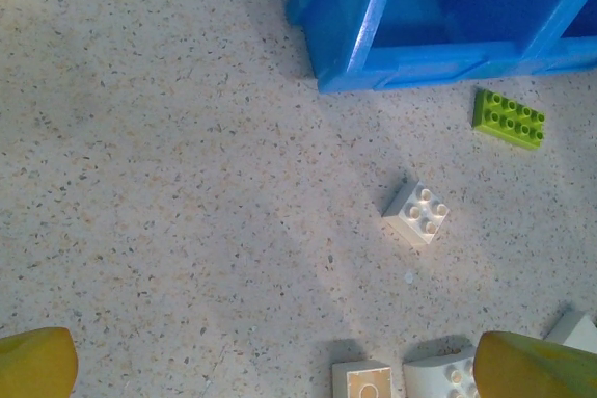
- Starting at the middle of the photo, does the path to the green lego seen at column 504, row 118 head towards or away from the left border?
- Away from.
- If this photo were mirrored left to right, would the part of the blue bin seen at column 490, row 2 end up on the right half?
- No.
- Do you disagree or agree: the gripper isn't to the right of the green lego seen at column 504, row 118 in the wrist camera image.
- Agree.
